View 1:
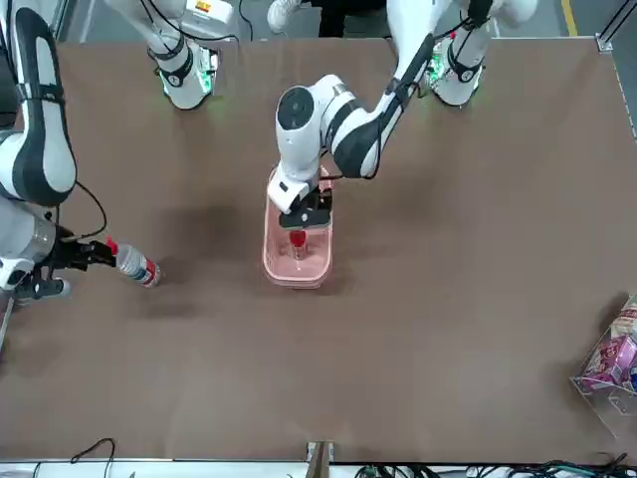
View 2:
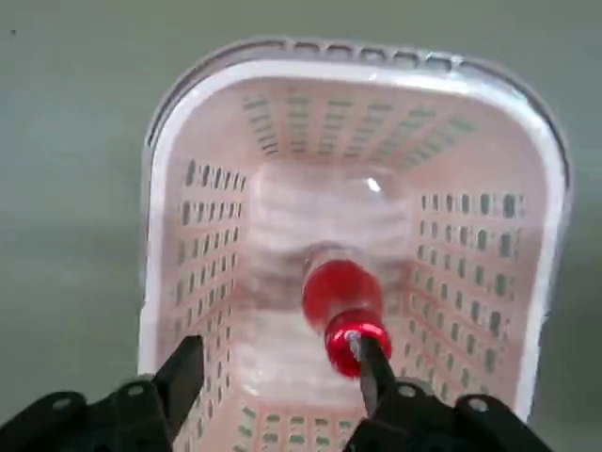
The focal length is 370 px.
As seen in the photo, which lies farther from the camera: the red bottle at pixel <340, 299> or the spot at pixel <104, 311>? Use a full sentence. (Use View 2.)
Between the red bottle at pixel <340, 299> and the spot at pixel <104, 311>, the greater distance from the camera belongs to the spot at pixel <104, 311>.
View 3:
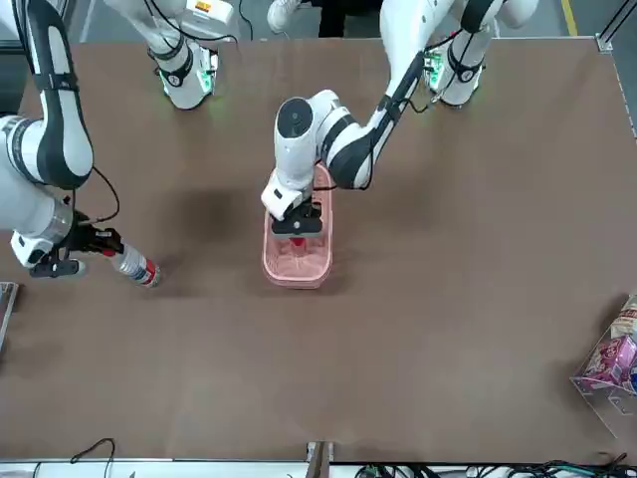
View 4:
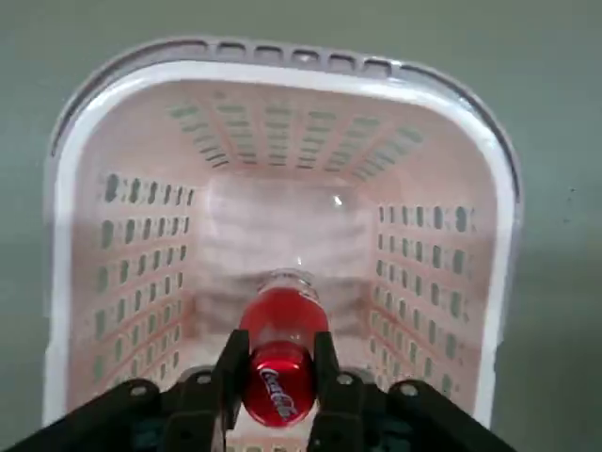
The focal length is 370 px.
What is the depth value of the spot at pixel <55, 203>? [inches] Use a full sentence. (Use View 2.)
The estimated depth of the spot at pixel <55, 203> from the camera is 13.2 in.
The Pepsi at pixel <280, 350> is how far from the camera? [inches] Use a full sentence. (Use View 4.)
As far as I can tell, the Pepsi at pixel <280, 350> is 5.2 in from the camera.
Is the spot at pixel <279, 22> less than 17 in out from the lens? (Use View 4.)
Yes.
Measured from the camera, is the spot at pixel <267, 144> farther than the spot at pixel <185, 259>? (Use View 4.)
No.
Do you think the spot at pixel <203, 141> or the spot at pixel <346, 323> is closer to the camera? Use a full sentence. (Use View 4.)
Comparing how far the spot at pixel <203, 141> and the spot at pixel <346, 323> are from the camera, the nearer is the spot at pixel <203, 141>.
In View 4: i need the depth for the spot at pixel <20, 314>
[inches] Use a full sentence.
From the lens, the spot at pixel <20, 314> is about 12.2 in away.
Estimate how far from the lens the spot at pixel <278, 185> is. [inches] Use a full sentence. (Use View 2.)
The range from the camera to the spot at pixel <278, 185> is 13.0 in.
